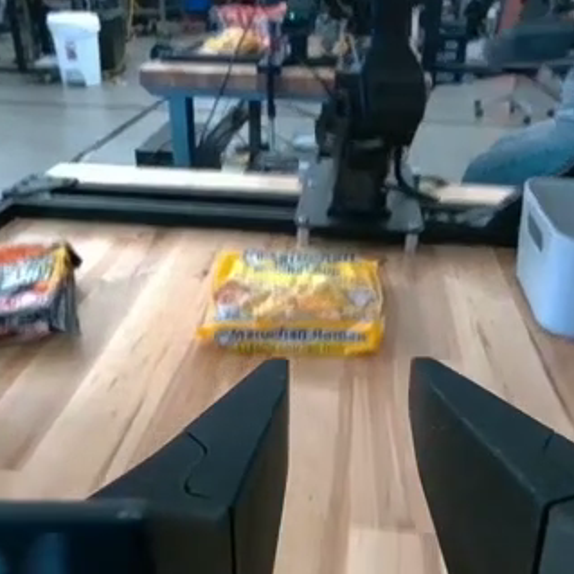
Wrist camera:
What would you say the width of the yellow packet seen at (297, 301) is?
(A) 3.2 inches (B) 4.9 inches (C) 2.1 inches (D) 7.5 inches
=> (B) 4.9 inches
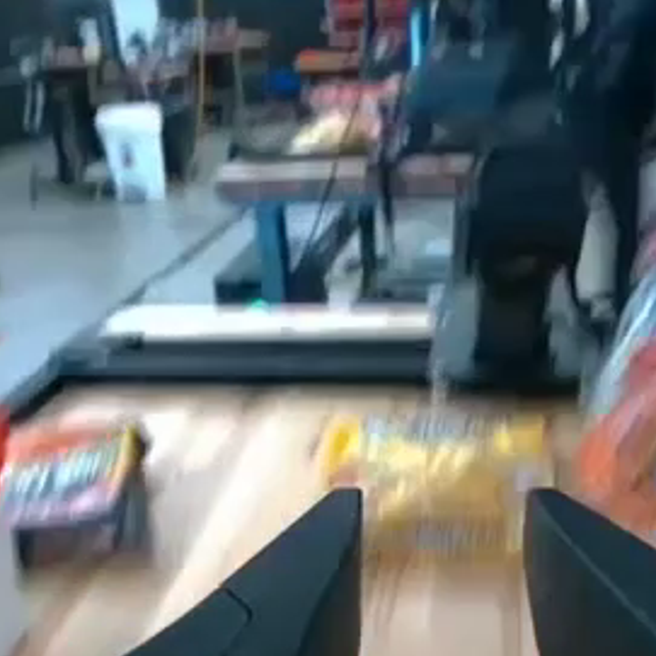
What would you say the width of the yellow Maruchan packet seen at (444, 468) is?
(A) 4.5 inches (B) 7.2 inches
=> (A) 4.5 inches
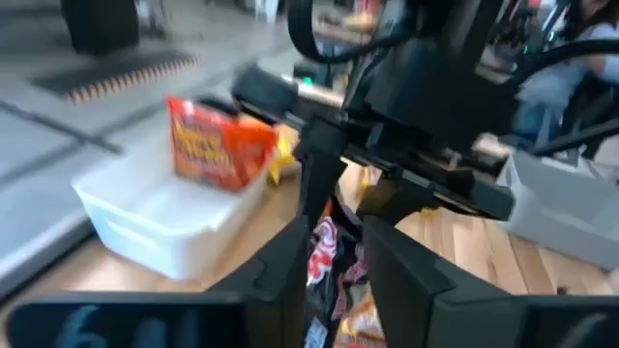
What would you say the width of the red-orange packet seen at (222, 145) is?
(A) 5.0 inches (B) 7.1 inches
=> (A) 5.0 inches
